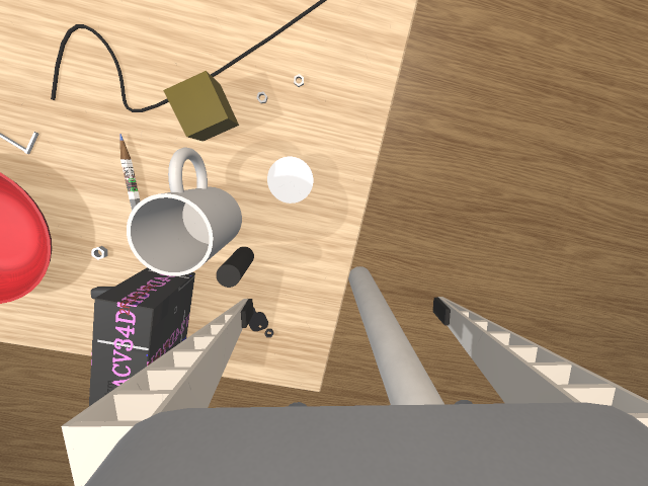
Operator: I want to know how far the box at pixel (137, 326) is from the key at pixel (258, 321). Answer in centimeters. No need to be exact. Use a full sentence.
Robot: The box at pixel (137, 326) and the key at pixel (258, 321) sit about 13 cm from each other.
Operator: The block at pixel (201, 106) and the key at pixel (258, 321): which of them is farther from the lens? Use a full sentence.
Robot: From the camera's viewpoint, the farther of the block at pixel (201, 106) and the key at pixel (258, 321) is the key.
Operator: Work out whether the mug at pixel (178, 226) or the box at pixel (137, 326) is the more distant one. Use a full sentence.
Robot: Of the mug at pixel (178, 226) and the box at pixel (137, 326), the one with the larger depth is the mug.
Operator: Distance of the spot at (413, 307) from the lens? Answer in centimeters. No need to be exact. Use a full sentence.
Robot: The camera is separated from the spot at (413, 307) by 123 cm.
